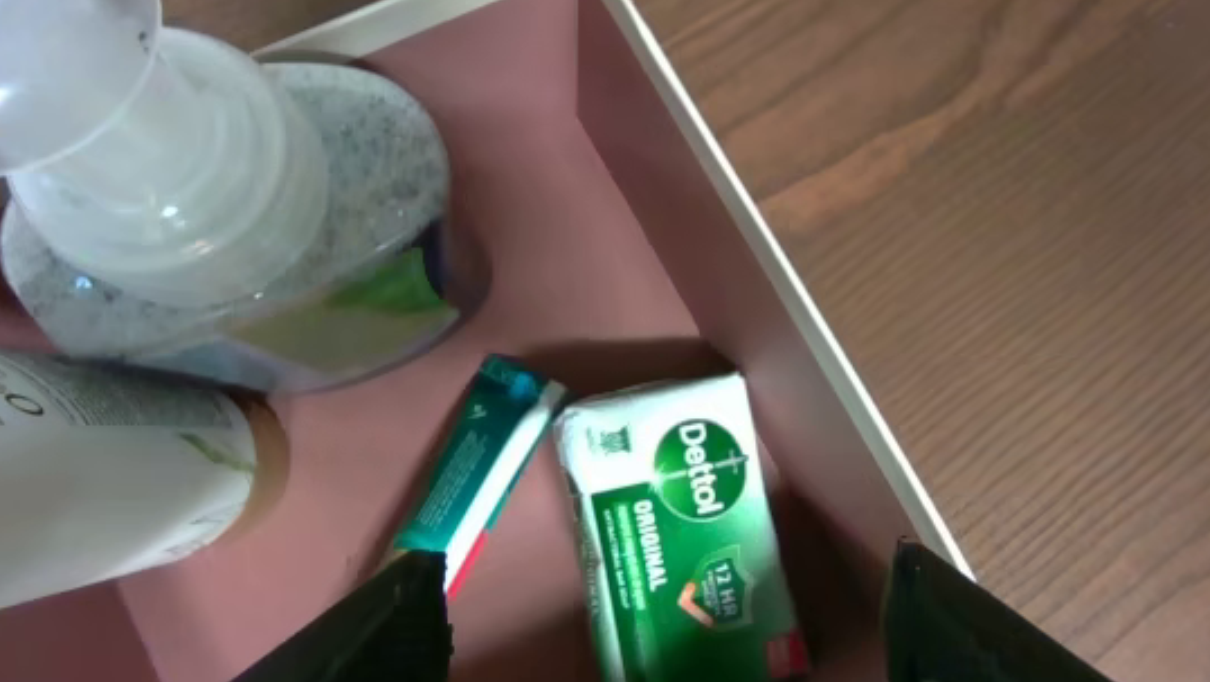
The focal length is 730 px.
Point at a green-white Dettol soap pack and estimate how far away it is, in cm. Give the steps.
Pixel: (693, 615)
Opposite edges: (586, 571), (772, 528)
Size in the image = sqrt((772 - 586)^2 + (571 - 528)^2) = 191 px
Physical size ≈ 5.3 cm
Distance from the camera = focal length * physical size / size in the image = 730 * 5.3 / 191 = 20.3 cm
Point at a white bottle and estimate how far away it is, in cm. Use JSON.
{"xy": [93, 462], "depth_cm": 12.5}
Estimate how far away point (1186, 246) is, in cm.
26.9
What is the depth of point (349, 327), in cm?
15.6
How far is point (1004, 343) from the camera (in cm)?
25.3
